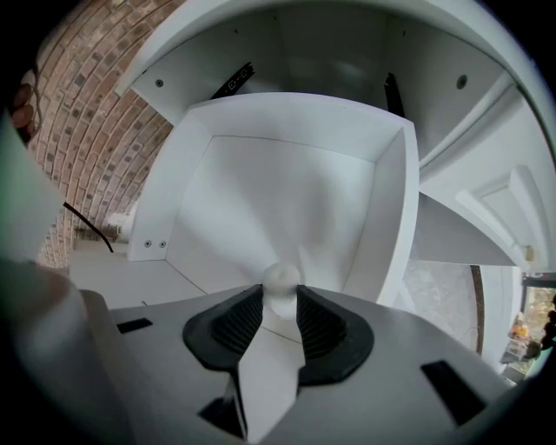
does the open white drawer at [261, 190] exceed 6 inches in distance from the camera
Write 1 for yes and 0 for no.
1
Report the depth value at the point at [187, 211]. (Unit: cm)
22.0 centimetres
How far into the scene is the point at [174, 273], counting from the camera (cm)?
20.1 centimetres
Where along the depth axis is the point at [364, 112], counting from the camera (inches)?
3.9 inches
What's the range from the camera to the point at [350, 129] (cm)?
12.6 centimetres
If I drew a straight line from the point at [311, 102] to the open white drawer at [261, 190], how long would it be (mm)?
132 millimetres
